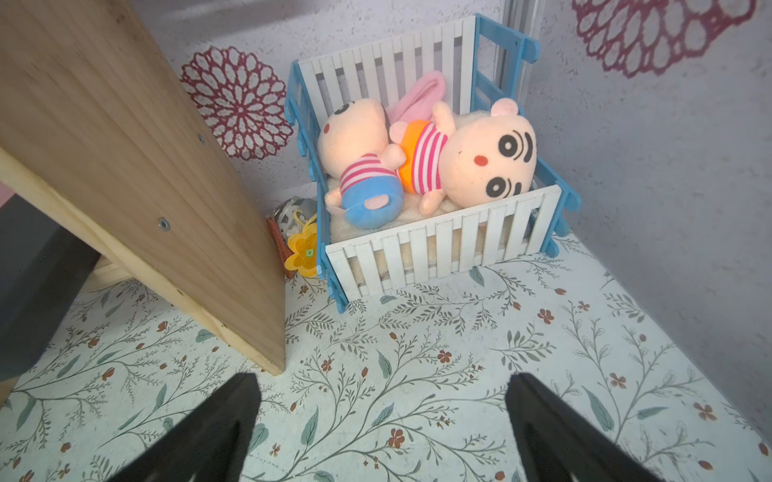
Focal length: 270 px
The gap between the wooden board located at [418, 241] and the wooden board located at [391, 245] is 1.2 centimeters.
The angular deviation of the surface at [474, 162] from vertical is 41°.
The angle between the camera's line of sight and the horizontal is 48°.
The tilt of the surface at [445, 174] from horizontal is 77°.
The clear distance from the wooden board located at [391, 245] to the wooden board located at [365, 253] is 1.2 centimeters.
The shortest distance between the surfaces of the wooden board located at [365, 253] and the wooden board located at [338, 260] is 1.2 centimeters.
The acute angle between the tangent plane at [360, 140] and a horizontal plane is 50°.
